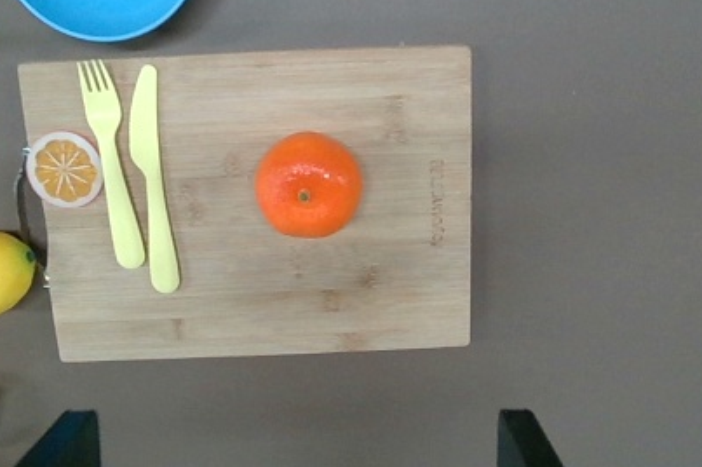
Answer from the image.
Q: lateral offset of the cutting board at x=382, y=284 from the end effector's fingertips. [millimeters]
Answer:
40 mm to the right to line up with the cutting board at x=382, y=284.
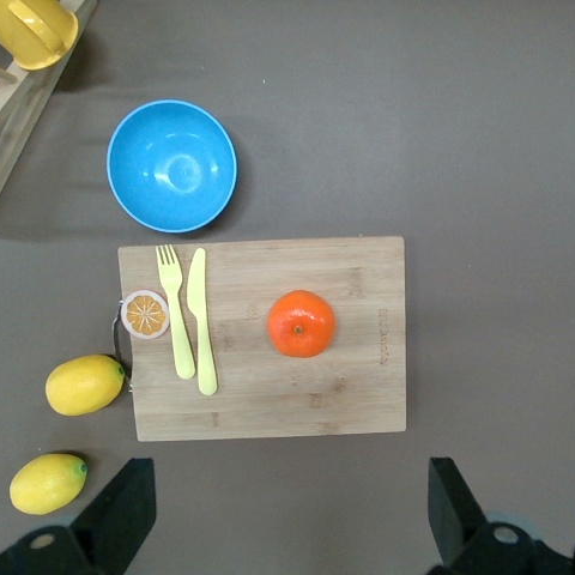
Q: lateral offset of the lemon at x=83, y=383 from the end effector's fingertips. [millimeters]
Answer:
257 mm to the left to line up with the lemon at x=83, y=383.
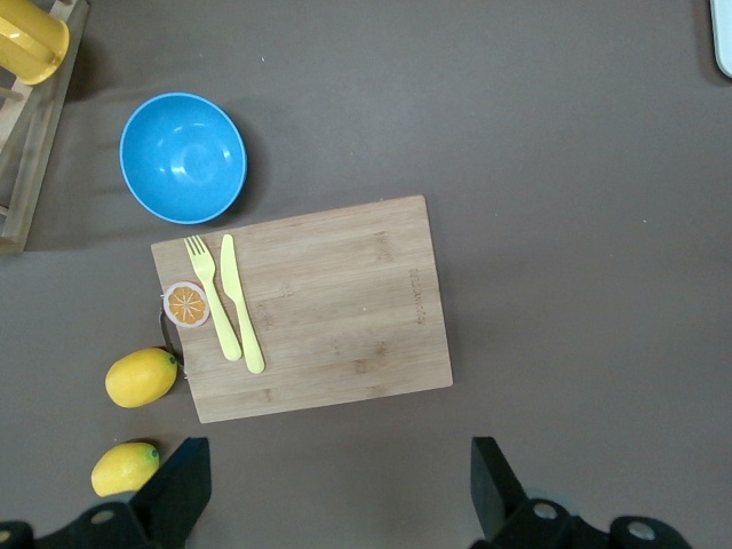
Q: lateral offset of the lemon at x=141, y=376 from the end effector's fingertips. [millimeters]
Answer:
260 mm to the left to line up with the lemon at x=141, y=376.
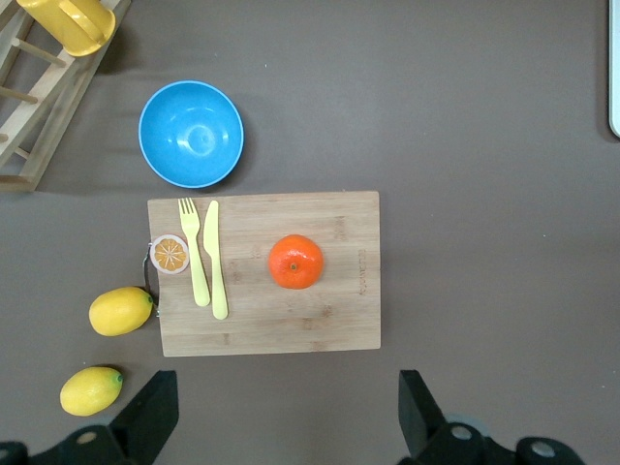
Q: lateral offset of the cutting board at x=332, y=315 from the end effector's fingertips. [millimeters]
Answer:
39 mm to the right to line up with the cutting board at x=332, y=315.
